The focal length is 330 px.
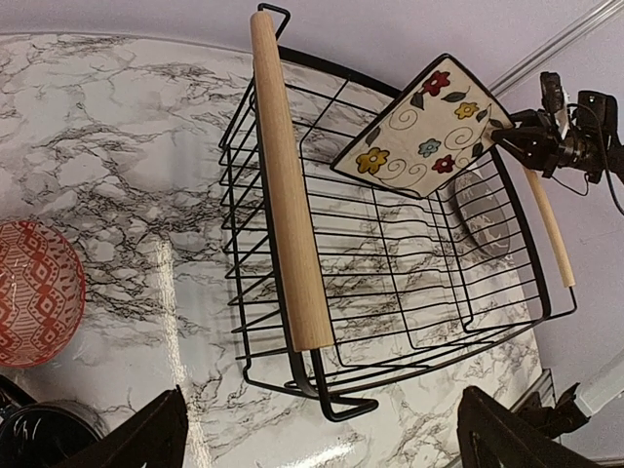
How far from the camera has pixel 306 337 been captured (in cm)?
13.9

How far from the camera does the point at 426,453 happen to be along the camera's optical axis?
377 mm

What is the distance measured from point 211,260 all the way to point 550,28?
862mm

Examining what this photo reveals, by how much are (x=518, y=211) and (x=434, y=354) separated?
26.1 centimetres

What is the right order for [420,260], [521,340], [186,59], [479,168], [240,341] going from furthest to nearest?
1. [479,168]
2. [521,340]
3. [420,260]
4. [186,59]
5. [240,341]

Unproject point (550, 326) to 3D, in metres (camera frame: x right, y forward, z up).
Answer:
(0.577, 0.659, -0.213)

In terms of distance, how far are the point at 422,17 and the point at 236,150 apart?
439 millimetres

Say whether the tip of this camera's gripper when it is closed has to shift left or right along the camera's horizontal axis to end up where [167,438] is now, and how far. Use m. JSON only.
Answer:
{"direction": "left", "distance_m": 0.046}

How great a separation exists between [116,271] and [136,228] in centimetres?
4.9

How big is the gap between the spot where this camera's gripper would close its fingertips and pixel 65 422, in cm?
19.1

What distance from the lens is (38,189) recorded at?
25.2 cm

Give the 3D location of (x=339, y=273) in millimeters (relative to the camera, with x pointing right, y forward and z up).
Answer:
(27, 415, -42)

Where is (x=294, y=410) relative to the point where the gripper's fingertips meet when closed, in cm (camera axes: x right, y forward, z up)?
(-2.6, 22.3, -12.7)

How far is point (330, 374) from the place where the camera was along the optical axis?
0.350 metres

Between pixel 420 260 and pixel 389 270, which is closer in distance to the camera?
pixel 389 270

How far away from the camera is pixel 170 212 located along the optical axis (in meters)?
0.327

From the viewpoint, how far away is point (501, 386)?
51.7 cm

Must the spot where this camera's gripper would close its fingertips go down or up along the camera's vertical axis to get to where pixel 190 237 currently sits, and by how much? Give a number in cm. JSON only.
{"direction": "up", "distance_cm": 5.6}

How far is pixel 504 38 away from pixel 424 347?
67.8cm

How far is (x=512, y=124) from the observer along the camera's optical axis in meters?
0.408

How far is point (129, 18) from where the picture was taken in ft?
1.181

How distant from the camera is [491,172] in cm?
79.5

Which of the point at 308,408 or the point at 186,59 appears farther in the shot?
the point at 186,59

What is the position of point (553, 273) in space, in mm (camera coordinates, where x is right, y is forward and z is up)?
(571, 657, -80)

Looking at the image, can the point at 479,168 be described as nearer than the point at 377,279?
No

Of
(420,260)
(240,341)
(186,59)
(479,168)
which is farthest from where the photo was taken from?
(479,168)

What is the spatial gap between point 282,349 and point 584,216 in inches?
28.44
